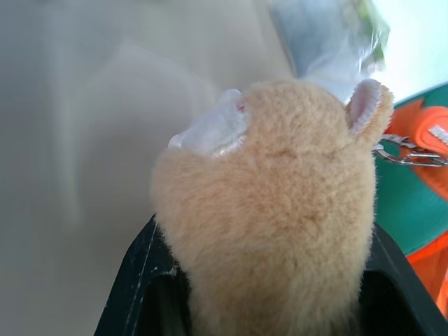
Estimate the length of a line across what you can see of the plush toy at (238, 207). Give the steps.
Real span ≈ 5.1 cm
Opposite edges: (155, 207), (373, 207)
Span in the image = 373 − 155 = 218 px
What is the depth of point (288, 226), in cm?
5.7
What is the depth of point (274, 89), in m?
0.070
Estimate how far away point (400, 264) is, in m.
0.062
